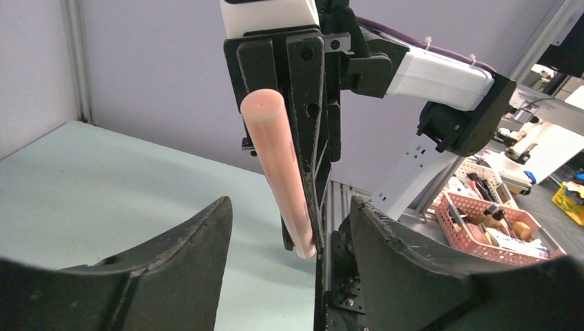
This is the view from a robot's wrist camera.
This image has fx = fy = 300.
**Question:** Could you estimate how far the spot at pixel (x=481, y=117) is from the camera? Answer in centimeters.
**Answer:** 40.4 cm

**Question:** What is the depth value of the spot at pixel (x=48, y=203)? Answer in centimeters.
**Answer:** 57.0 cm

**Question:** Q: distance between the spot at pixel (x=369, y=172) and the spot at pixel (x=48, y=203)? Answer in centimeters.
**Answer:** 76.5 cm

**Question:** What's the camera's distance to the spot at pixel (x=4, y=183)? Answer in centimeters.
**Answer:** 57.7 cm

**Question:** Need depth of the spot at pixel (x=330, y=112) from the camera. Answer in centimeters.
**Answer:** 21.4 cm

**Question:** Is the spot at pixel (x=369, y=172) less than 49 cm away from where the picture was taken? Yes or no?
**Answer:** no

